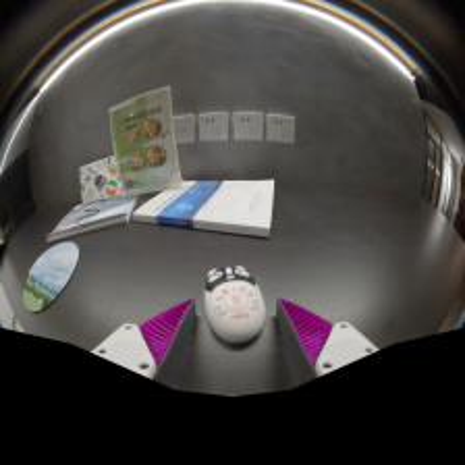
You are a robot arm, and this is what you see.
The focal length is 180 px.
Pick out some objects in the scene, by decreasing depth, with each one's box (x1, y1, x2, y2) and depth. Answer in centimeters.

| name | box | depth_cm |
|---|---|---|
| white patterned card | [79, 156, 125, 203] | 50.1 |
| white wall socket | [266, 114, 295, 143] | 47.6 |
| white wall socket | [232, 112, 264, 141] | 47.6 |
| white wall socket | [197, 112, 228, 141] | 47.4 |
| white wall socket | [172, 114, 195, 143] | 47.0 |
| green menu sign | [110, 87, 183, 195] | 42.3 |
| gray book | [46, 197, 137, 243] | 40.5 |
| white computer mouse | [206, 266, 266, 343] | 16.3 |

